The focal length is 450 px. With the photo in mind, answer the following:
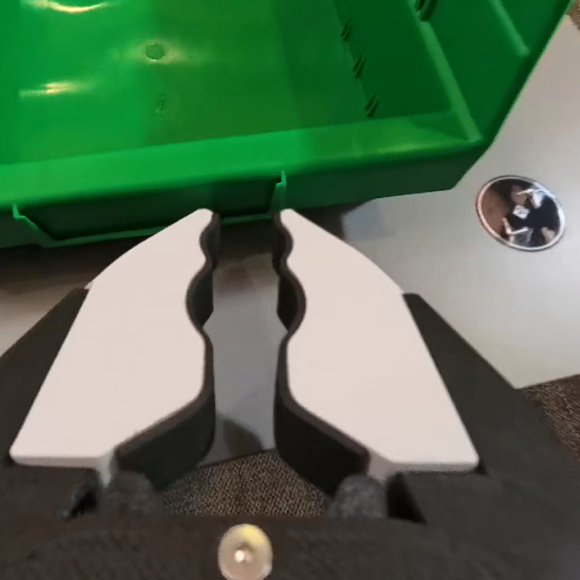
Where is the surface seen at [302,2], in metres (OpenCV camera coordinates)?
(0.006, -0.147, 0.218)

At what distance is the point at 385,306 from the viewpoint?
0.316ft

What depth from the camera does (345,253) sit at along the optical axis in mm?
110

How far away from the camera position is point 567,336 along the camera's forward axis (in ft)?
0.580

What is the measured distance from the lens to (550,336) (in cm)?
17.6

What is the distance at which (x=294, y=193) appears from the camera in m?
0.144

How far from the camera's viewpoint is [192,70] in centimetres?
20.0

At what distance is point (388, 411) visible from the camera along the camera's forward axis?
0.248 ft

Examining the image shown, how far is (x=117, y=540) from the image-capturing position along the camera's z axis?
5.3 centimetres

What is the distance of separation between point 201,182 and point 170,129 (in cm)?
8.0

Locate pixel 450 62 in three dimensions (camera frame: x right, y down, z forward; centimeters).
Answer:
(5.0, -7.2, 14.1)

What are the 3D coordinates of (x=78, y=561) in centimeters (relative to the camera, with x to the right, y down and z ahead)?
(-2.3, 2.9, 5.1)

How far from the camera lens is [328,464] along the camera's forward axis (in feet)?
0.246
